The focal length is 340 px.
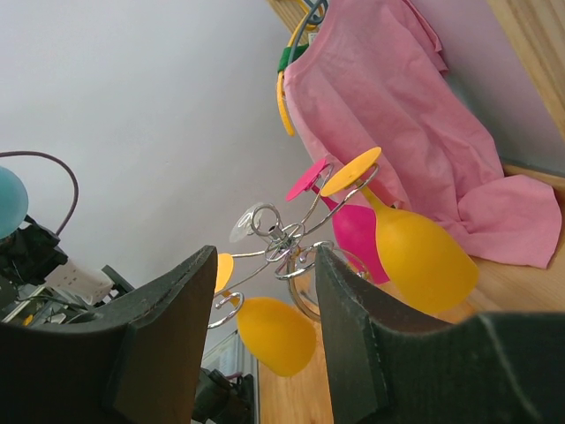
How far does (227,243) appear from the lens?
903 millimetres

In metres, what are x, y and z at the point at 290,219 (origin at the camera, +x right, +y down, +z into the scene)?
(0.029, 0.025, 0.896)

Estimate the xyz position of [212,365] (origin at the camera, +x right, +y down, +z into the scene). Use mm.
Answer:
(-186, 428, 940)

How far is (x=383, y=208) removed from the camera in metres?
0.356

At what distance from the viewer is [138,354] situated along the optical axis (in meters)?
0.068

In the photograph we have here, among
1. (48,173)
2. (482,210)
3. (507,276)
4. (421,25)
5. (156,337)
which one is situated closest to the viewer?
(156,337)

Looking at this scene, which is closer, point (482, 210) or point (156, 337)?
point (156, 337)

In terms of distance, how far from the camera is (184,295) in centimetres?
9.9

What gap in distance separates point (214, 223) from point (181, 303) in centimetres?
79.9

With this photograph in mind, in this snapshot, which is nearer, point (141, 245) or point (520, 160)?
point (520, 160)

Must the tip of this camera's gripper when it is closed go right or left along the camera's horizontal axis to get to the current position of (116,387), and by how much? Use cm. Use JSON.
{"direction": "left", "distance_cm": 2.3}

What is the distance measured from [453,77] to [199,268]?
2.514 ft

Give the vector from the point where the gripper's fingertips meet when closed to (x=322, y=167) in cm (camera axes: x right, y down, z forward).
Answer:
(5.9, -7.2, 27.7)

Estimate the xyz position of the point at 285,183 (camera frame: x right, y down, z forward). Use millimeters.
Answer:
(14, -66, 865)

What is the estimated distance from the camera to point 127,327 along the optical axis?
0.212 feet

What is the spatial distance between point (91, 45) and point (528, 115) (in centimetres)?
86.9

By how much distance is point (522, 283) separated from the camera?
0.500 metres

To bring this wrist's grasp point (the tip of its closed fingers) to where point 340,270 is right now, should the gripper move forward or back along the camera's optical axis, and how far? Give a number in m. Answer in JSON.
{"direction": "back", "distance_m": 0.037}

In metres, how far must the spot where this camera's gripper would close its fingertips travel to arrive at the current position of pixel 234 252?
0.778

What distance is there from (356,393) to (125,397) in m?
0.047

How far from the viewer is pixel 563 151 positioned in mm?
580

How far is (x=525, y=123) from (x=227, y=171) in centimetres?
62.0

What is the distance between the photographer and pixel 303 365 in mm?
437

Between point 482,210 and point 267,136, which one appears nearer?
point 482,210

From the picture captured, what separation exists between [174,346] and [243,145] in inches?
29.97

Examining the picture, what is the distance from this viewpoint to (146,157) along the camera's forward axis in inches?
32.09

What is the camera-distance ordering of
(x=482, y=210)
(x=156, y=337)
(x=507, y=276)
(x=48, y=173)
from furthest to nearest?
(x=48, y=173)
(x=482, y=210)
(x=507, y=276)
(x=156, y=337)
